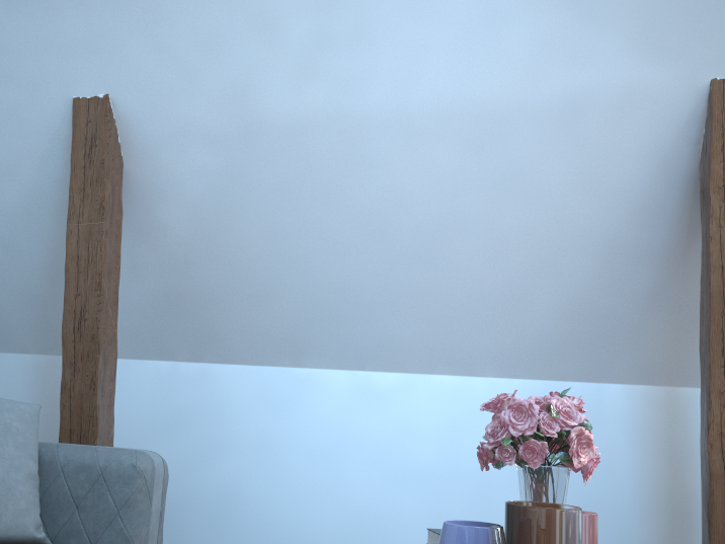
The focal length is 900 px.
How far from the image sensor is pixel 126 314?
3.78 metres

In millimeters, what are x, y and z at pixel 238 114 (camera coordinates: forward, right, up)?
(3210, -449, 568)

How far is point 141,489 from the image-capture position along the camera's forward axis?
2756 mm

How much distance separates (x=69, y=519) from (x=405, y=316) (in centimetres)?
145

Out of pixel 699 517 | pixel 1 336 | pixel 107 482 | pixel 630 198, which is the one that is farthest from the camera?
pixel 1 336

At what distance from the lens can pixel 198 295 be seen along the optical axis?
3.66 meters

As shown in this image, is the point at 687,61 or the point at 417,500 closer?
the point at 687,61

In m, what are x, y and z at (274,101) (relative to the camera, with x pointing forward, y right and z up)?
(3.16, -0.31, 0.61)

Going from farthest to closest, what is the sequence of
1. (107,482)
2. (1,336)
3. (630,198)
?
(1,336) → (630,198) → (107,482)

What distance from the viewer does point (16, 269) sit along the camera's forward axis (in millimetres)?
3764

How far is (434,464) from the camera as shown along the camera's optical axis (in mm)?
3593

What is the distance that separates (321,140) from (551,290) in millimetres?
1011

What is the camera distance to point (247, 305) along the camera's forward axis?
364 cm

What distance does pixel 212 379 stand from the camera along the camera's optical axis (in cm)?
382

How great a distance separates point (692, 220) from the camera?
312 centimetres

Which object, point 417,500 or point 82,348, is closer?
point 82,348

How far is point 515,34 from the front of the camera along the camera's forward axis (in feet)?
9.50

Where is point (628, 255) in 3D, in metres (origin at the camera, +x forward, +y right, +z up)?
(3.23, 0.94, 0.06)

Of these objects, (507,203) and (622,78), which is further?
(507,203)

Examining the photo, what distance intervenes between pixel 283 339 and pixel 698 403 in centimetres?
161

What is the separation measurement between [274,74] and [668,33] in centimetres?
129

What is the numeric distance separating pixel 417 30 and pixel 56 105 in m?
1.40

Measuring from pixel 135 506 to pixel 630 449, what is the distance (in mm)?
1848
